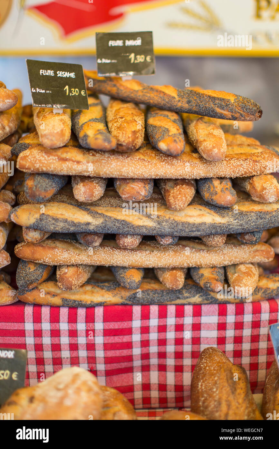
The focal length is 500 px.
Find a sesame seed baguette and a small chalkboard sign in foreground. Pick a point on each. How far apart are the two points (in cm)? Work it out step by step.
Sesame seed baguette: at (143, 253), depth ≈ 87.6 cm
Small chalkboard sign in foreground: at (57, 85), depth ≈ 81.3 cm
Difference across the image ≈ 31.2 cm
Depth difference = 87.6 - 81.3 = 6.3 cm
Distance = √(difference across the image² + depth difference²) = √(31.2² + 6.3²) = 31.8 cm
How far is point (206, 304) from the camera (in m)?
0.894
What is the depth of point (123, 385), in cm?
90.5
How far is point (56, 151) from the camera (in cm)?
79.6
